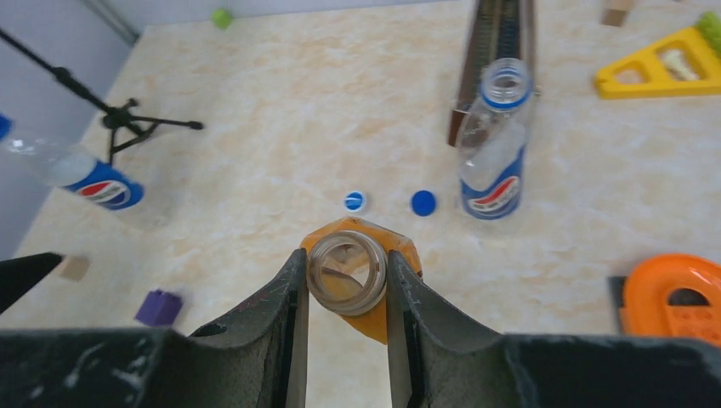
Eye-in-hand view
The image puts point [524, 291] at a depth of 38cm.
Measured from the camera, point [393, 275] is 12cm away.
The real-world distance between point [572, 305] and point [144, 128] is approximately 68cm.
